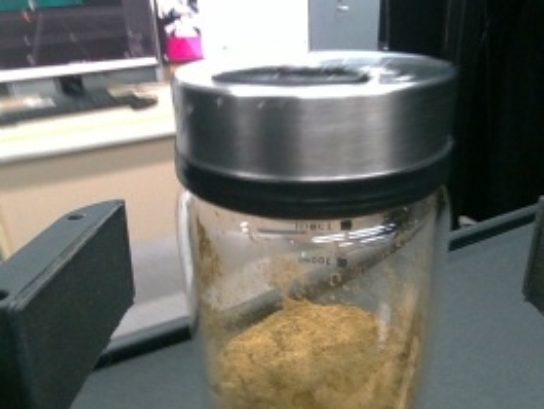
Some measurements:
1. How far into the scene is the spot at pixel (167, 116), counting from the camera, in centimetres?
135.8 cm.
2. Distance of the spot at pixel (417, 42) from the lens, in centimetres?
136.2 cm.
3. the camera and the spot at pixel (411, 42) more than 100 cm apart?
Yes.
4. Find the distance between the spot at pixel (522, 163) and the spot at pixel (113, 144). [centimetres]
126.5 cm.
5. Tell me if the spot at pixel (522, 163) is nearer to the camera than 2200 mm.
Yes.
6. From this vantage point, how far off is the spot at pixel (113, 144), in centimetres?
131.0 cm.
